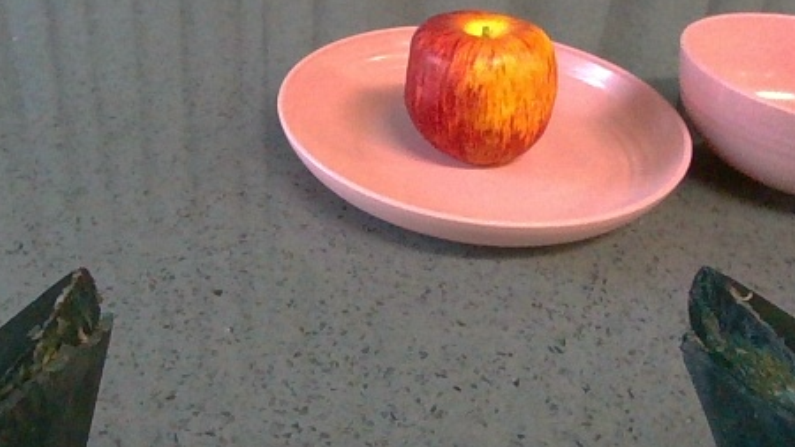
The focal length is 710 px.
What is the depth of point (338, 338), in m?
0.242
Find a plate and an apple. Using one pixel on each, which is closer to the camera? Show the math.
Plate: at (610, 156), depth ~ 33.9 cm
Apple: at (481, 80), depth ~ 29.2 cm
Comparison: 29.2 < 33.9
Answer: apple
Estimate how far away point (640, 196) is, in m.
0.284
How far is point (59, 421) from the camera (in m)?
0.085
